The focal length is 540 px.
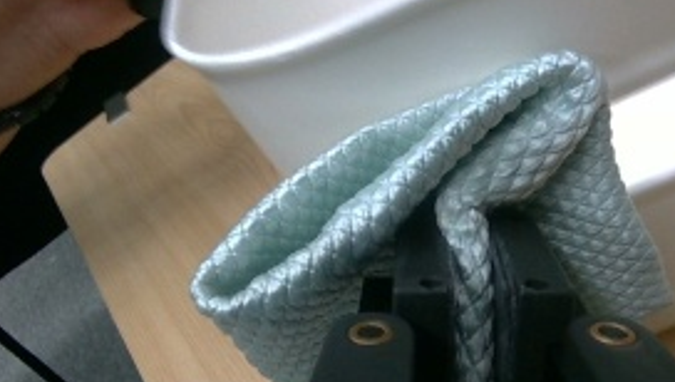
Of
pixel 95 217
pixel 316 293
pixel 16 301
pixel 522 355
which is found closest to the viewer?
pixel 522 355

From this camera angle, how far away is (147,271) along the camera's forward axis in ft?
1.06

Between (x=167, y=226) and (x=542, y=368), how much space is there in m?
0.30

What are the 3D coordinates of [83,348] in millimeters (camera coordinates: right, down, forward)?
(-590, 372, 1322)

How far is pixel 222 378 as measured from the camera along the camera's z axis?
0.24 meters

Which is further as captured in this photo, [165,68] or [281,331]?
[165,68]

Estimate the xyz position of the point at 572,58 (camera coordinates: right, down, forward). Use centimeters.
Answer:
(4.1, -2.3, 9.0)

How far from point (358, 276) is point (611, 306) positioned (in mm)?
63

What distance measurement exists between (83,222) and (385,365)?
0.38 metres

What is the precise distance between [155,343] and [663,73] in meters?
0.25

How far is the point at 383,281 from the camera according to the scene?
90mm

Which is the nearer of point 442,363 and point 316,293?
point 442,363

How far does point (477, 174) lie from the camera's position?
0.09 metres

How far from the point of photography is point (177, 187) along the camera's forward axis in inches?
14.69

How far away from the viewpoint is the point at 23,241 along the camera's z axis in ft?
4.08

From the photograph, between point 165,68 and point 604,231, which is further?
point 165,68

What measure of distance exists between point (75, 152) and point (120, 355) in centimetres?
89.6

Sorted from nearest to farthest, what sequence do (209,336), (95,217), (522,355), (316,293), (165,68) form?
(522,355), (316,293), (209,336), (95,217), (165,68)

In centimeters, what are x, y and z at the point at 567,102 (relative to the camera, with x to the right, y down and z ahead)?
(3.9, -1.5, 8.8)

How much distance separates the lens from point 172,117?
449 mm

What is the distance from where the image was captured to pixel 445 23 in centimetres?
10.6

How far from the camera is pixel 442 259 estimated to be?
8.2cm

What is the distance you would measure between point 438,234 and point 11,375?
166.5 cm
